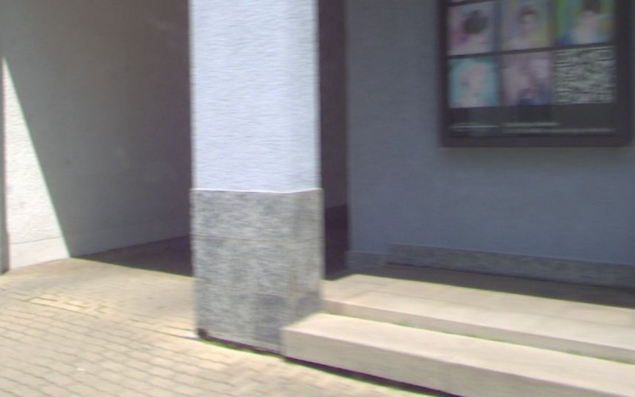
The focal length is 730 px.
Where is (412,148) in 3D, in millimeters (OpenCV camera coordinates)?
(749, -390, 5972)

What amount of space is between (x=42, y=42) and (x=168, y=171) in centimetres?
258

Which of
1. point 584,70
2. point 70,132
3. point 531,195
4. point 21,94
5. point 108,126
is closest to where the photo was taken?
point 584,70

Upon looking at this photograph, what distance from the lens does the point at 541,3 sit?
5.17 meters

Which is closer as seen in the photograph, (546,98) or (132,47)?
(546,98)

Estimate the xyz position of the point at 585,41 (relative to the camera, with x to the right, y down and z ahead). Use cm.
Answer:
(177, -101, 505)

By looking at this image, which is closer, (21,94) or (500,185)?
(500,185)

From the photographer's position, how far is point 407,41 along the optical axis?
5909mm

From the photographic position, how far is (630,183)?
511 centimetres

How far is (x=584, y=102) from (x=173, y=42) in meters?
5.99

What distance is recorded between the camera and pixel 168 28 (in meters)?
9.47

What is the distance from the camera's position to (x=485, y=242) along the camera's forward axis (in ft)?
18.7

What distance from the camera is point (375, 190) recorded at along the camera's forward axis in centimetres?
617

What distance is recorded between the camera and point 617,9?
16.1 feet

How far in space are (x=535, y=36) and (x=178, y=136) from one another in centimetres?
566

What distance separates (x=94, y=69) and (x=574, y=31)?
5.48 m

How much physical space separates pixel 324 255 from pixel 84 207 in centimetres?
446

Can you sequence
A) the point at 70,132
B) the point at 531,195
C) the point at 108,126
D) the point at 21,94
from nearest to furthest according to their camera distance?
the point at 531,195 < the point at 21,94 < the point at 70,132 < the point at 108,126

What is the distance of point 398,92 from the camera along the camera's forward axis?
6.00m

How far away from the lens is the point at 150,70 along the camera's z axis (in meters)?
9.20

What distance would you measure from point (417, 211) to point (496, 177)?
0.69 m

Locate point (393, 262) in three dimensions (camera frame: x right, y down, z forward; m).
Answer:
(0.60, 0.49, 6.07)

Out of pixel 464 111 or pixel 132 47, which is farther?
pixel 132 47
